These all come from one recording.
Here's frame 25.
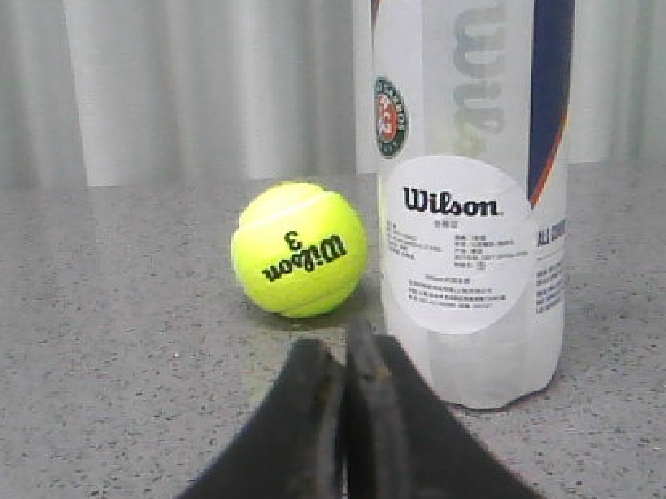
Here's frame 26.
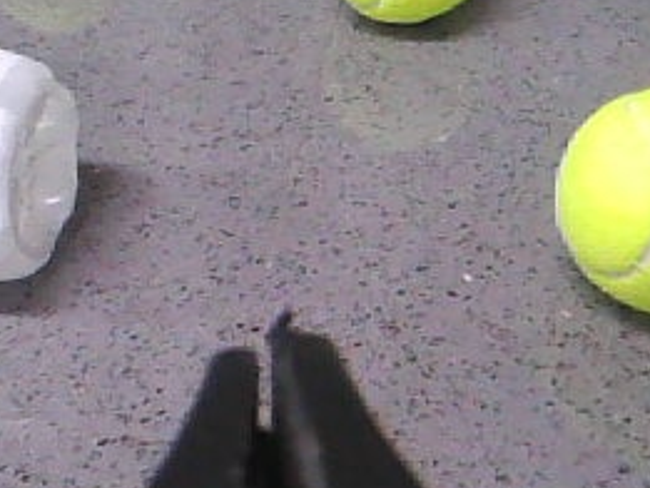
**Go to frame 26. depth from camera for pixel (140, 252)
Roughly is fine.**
about 40 cm

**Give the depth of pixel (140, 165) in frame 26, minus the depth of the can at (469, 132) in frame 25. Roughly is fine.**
17 cm

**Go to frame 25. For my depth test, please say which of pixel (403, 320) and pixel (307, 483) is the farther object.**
pixel (403, 320)

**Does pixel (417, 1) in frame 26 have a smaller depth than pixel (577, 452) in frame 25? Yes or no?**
no

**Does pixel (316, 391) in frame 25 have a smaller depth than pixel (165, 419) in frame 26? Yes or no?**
yes

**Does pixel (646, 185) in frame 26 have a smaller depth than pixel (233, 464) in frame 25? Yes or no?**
no

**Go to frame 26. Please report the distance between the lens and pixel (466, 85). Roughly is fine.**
about 48 cm

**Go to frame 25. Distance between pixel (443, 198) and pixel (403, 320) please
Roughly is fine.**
about 6 cm

